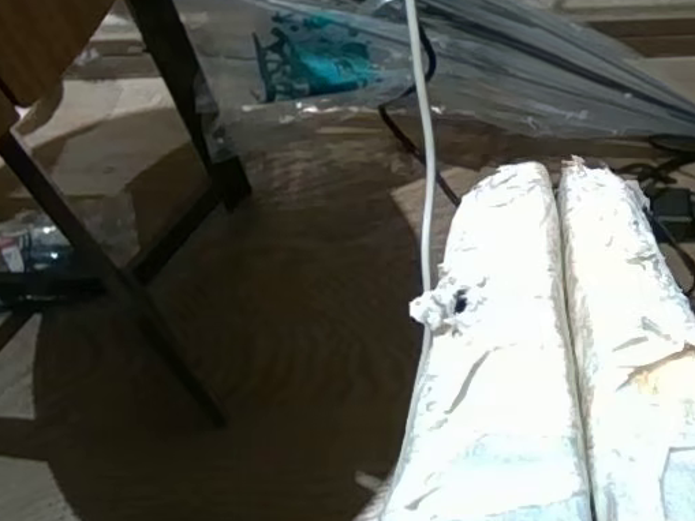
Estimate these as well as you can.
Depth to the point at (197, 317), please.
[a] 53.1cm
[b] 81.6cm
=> [b]
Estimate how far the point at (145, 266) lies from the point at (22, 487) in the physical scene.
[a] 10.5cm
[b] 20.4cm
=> [b]
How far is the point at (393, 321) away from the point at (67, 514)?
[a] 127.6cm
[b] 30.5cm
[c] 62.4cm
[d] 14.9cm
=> [b]
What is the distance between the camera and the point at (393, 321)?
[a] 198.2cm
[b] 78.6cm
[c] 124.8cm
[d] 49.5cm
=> [b]
